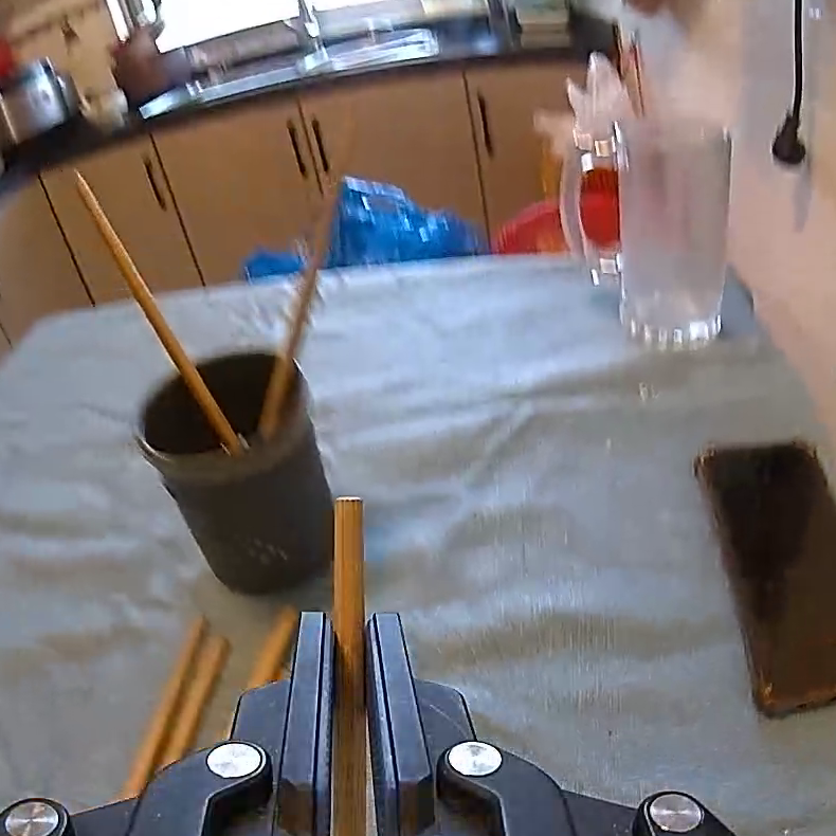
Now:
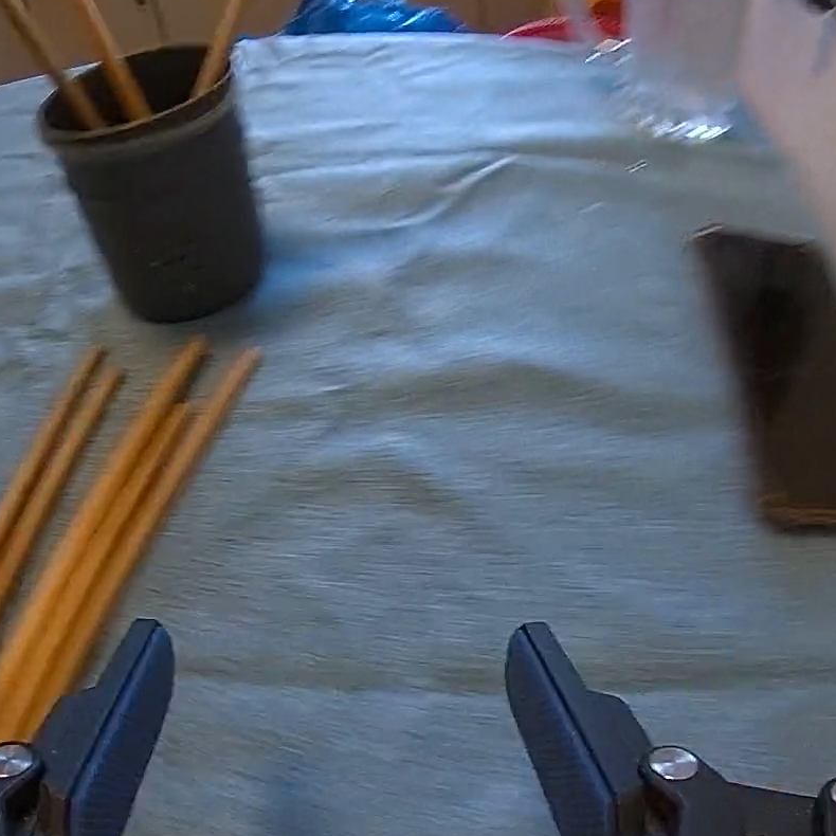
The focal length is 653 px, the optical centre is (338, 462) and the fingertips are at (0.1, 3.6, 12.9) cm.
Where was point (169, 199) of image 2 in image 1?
[261, 505]
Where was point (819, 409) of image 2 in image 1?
[809, 596]
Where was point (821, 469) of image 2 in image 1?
[808, 649]
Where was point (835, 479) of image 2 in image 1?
[820, 655]
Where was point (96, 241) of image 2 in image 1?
[186, 520]
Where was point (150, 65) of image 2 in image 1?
[221, 373]
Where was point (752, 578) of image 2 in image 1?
[755, 757]
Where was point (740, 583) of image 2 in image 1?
[745, 763]
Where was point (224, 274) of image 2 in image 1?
[306, 554]
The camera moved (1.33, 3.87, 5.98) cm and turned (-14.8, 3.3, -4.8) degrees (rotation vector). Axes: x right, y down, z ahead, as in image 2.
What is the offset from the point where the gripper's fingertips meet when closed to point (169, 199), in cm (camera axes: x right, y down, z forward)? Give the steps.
In image 1: (261, 505)
Lens distortion: too large to triangulate
Depth by eye ≈ 22.2 cm
Right of the camera ≈ -6.2 cm
Down from the camera ≈ -9.7 cm
Offset = (right, down, depth) − fingertips = (-6.2, -9.7, 22.2) − (0.1, 3.6, 12.9) = (-6.3, -13.3, 9.3) cm
Would closing now pinch that exact spot? no
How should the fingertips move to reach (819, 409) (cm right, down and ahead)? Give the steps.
In image 1: (809, 596)
Lens distortion: too large to triangulate
Depth by eye ≈ 20.4 cm
Right of the camera ≈ 18.9 cm
Down from the camera ≈ -2.1 cm
Offset = (right, down, depth) − fingertips = (18.9, -2.1, 20.4) − (0.1, 3.6, 12.9) = (18.8, -5.7, 7.5) cm
Would closing now pinch that exact spot? no
